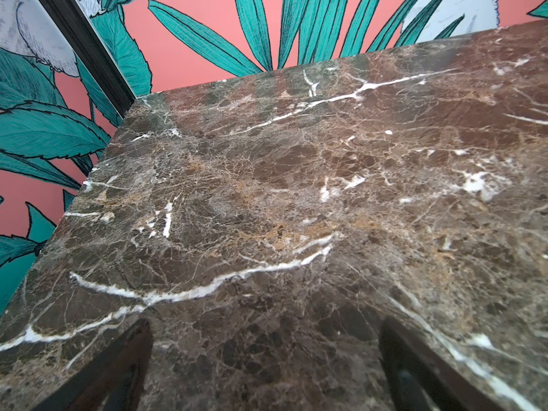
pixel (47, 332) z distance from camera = 16.9 cm
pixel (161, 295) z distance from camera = 17.3 cm
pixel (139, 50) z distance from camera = 34.5 cm
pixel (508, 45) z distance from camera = 29.2 cm
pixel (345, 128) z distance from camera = 25.0 cm
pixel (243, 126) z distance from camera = 28.3 cm
